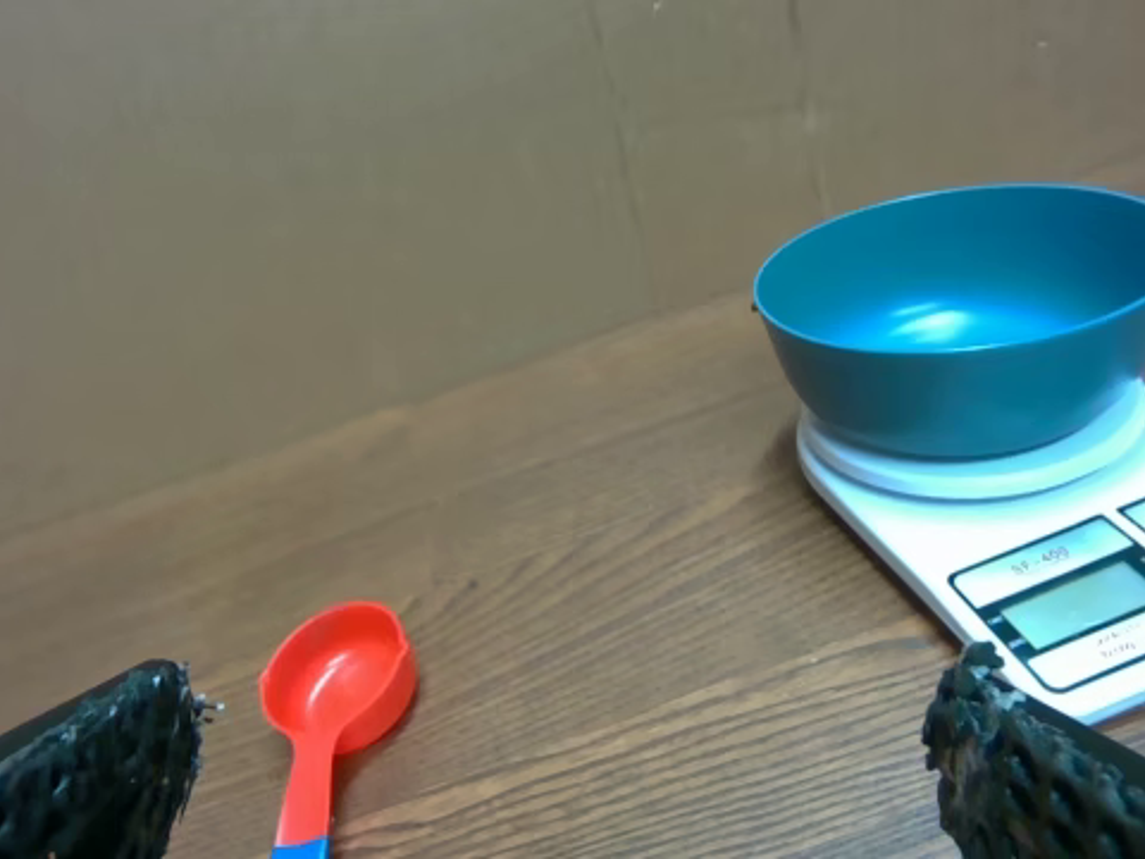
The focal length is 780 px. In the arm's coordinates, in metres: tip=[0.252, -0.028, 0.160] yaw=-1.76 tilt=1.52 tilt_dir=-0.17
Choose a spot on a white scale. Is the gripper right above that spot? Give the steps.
White scale: at (1122, 552)
Where the gripper would land: below the image
Error right in the image: about 0.165 m
Error up in the image: about 0.155 m
Image right, in the arm's axes = (cos(yaw), sin(yaw)) = (cos(-1.76), sin(-1.76)) = (-0.188, -0.982)
Image up, in the arm's axes = (-sin(yaw), cos(yaw)) = (0.982, -0.188)
Move = error right * image right + error up * image up = 0.165 * (-0.188, -0.982) + 0.155 * (0.982, -0.188) = (0.121, -0.191) m
New position = tip + move = (0.252, -0.028) + (0.121, -0.191) = (0.373, -0.219) m
Distance to move = sqrt(0.121^2 + (-0.191)^2) = 0.226 m
Lined up (within 0.02 m)? 0.226 >= 0.02, so no
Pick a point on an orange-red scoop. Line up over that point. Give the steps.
Orange-red scoop: at (342, 676)
Where the gripper would land: below the image
Error right in the image: about -0.150 m
Error up in the image: about 0.180 m
Image right, in the arm's axes = (cos(yaw), sin(yaw)) = (cos(-1.76), sin(-1.76)) = (-0.188, -0.982)
Image up, in the arm's axes = (-sin(yaw), cos(yaw)) = (0.982, -0.188)
Move = error right * image right + error up * image up = -0.150 * (-0.188, -0.982) + 0.180 * (0.982, -0.188) = (0.205, 0.113) m
New position = tip + move = (0.252, -0.028) + (0.205, 0.113) = (0.457, 0.085) m
Distance to move = sqrt(0.205^2 + 0.113^2) = 0.234 m
Lined up to begin with (within 0.02 m)? 0.234 >= 0.02, so no
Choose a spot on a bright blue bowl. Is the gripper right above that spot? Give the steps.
Bright blue bowl: at (967, 306)
Where the gripper would land: below the image
Error right in the image: about 0.179 m
Error up in the image: about 0.316 m
Image right, in the arm's axes = (cos(yaw), sin(yaw)) = (cos(-1.76), sin(-1.76)) = (-0.188, -0.982)
Image up, in the arm's axes = (-sin(yaw), cos(yaw)) = (0.982, -0.188)
Move = error right * image right + error up * image up = 0.179 * (-0.188, -0.982) + 0.316 * (0.982, -0.188) = (0.277, -0.235) m
New position = tip + move = (0.252, -0.028) + (0.277, -0.235) = (0.529, -0.263) m
Distance to move = sqrt(0.277^2 + (-0.235)^2) = 0.363 m
Lined up (within 0.02 m)? 0.363 >= 0.02, so no
